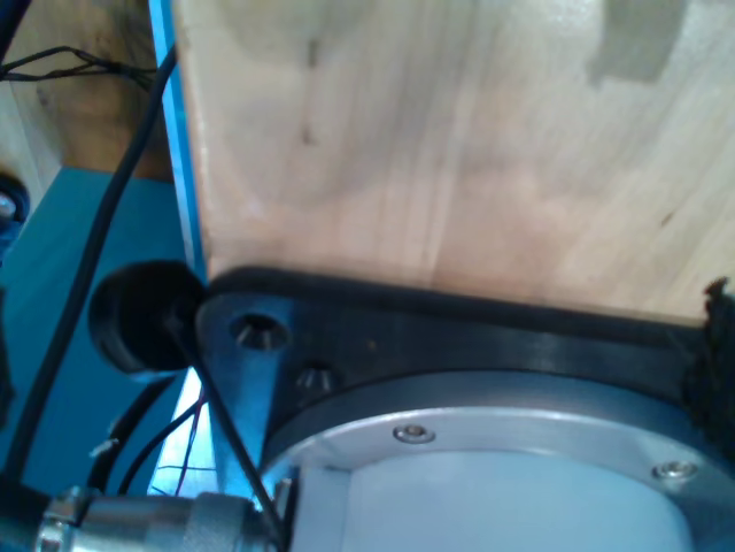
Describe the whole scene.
A pale tabletop fills much of the upper part of the view, with a dark plate and a silvery ring held by screws below it. Black cables run down the left side over a teal surface. A metal cylindrical connector sits at the bottom left.

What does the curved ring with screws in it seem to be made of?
Silvery metal

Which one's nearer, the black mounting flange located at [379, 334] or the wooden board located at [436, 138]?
wooden board

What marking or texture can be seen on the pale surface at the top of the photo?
It has faint streaky grain with a few small dark marks and greyish patches.

